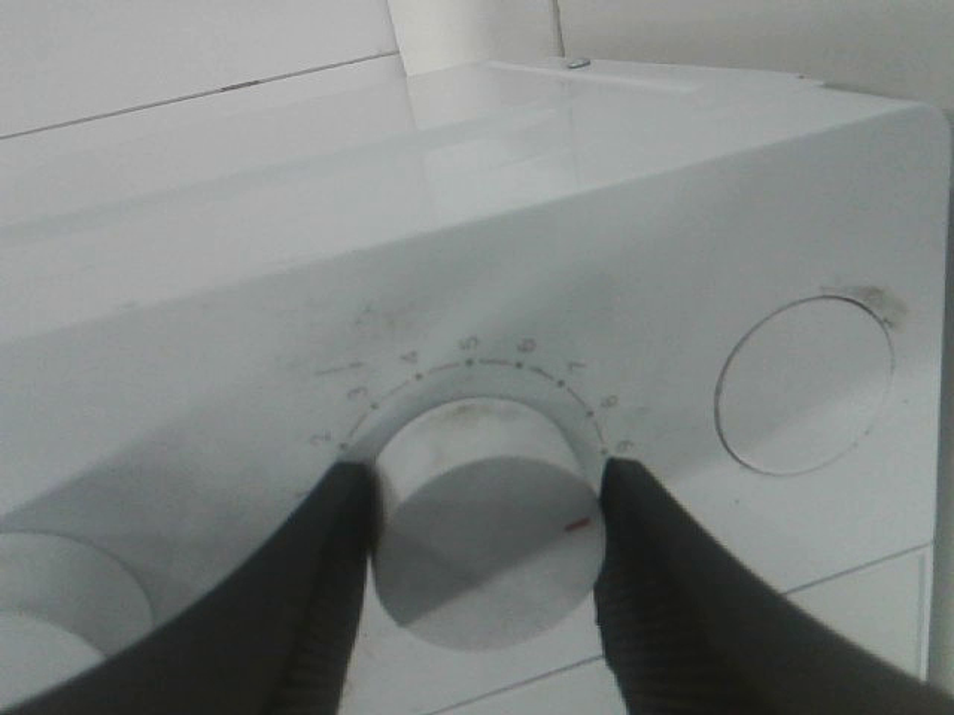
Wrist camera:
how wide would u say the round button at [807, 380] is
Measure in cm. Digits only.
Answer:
3.6
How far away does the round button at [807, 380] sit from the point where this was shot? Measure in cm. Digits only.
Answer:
13.9
